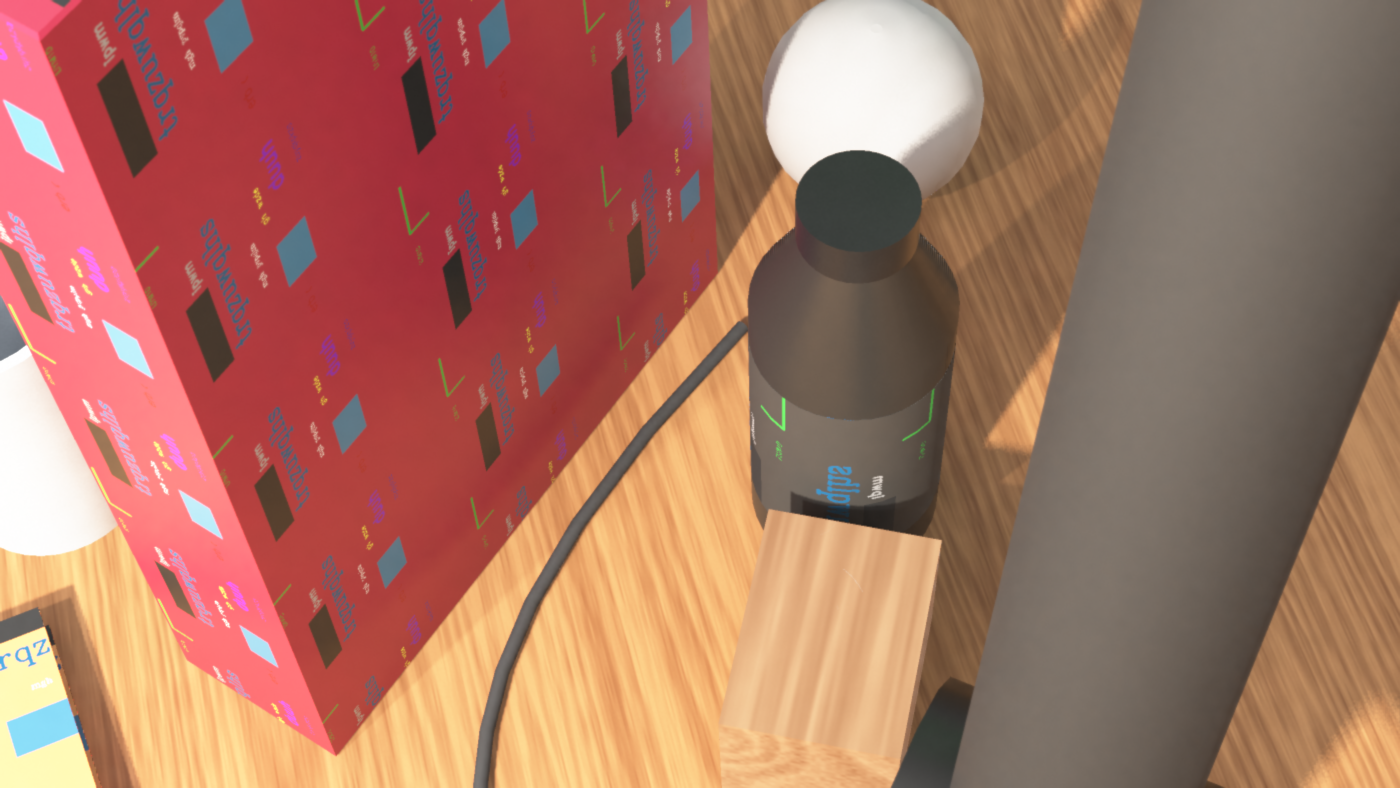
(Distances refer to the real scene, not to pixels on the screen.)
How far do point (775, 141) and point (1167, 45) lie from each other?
406mm

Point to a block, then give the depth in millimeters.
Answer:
[828, 656], 587 millimeters

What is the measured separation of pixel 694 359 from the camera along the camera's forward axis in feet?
2.267

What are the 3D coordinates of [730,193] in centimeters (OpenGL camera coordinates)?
(1.0, 6.3, -72.3)

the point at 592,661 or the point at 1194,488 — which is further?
the point at 592,661

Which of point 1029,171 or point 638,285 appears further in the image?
point 1029,171

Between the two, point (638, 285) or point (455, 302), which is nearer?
point (455, 302)

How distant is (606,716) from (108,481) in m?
0.156

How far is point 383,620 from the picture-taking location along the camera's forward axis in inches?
24.02

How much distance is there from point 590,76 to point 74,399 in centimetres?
14.5

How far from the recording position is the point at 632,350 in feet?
2.213

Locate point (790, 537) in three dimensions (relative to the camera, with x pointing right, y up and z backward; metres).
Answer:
(0.024, -0.038, -0.606)

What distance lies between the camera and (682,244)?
2.194 ft

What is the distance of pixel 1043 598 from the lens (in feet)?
1.213

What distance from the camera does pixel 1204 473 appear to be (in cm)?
33.0

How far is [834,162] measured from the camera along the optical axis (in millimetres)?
553

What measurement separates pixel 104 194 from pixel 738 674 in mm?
235

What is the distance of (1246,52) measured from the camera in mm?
277
